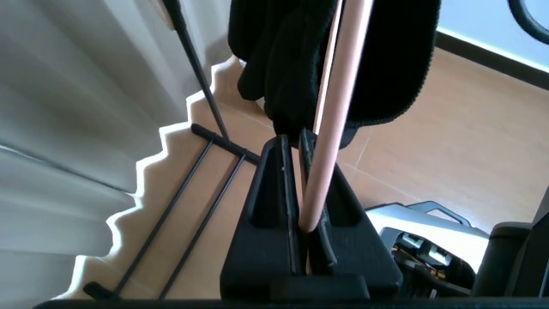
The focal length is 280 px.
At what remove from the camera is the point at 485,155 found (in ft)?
4.174

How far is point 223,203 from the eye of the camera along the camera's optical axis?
1229 mm

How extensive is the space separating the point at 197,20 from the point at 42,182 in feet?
2.504

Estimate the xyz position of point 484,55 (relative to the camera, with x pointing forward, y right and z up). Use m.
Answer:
(1.402, 1.068, 0.504)

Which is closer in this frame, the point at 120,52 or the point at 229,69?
the point at 120,52

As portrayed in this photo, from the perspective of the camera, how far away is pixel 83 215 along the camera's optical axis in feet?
3.334

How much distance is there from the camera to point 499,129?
131.5 cm

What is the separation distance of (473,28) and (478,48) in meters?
0.100

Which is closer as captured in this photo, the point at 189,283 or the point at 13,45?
the point at 13,45

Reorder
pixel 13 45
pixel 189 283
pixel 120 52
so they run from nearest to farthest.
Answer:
pixel 13 45, pixel 120 52, pixel 189 283

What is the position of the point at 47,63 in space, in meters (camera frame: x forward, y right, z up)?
(0.677, -0.542, 0.222)

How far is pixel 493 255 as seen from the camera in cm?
37.8

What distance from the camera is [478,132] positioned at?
1312 mm

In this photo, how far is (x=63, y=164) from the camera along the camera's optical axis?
0.856m

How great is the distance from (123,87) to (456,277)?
1.310 metres

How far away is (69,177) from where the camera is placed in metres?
0.892

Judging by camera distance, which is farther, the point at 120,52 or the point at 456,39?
the point at 456,39

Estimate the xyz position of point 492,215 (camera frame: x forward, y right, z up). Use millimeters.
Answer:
(1181, 936, -255)

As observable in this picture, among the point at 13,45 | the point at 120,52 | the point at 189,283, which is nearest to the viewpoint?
the point at 13,45

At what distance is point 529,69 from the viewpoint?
1.347m

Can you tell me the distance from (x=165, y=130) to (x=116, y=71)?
44.3 centimetres

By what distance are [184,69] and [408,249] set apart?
112.2 cm

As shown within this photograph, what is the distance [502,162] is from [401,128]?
1.521 ft
